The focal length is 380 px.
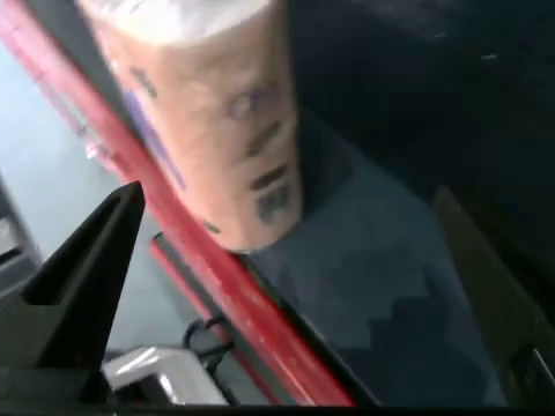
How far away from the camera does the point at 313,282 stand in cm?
27.5

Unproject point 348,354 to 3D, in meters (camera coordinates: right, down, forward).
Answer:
(0.047, 0.096, 0.250)

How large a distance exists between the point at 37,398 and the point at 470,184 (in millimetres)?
316

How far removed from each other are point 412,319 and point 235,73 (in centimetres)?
20.1

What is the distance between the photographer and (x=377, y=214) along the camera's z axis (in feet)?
0.98

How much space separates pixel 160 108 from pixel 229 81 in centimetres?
3.9

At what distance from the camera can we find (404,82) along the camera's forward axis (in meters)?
0.37

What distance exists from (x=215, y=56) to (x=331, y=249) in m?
0.19

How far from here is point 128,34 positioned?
0.13 meters

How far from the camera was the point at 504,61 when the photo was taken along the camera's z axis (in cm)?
36.5

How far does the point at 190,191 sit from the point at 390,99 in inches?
8.74

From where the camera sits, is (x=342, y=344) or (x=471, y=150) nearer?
(x=342, y=344)

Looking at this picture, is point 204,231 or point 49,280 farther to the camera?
point 204,231

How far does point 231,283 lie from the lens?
29.3cm

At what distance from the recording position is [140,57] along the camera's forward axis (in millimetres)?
140

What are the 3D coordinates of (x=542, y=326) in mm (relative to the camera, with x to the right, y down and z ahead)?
(52, 23, 76)

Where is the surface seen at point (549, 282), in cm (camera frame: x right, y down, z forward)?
(5.9, 1.6, 8.4)

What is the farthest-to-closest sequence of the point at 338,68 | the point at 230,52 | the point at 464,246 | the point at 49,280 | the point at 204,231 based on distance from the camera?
the point at 338,68 → the point at 204,231 → the point at 230,52 → the point at 464,246 → the point at 49,280

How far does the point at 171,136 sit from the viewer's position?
0.18 m

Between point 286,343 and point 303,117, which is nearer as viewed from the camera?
point 286,343

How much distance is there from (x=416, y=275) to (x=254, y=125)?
16.9cm

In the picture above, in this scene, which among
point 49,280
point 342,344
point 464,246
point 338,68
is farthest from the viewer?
point 338,68

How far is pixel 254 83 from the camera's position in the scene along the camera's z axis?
154 millimetres
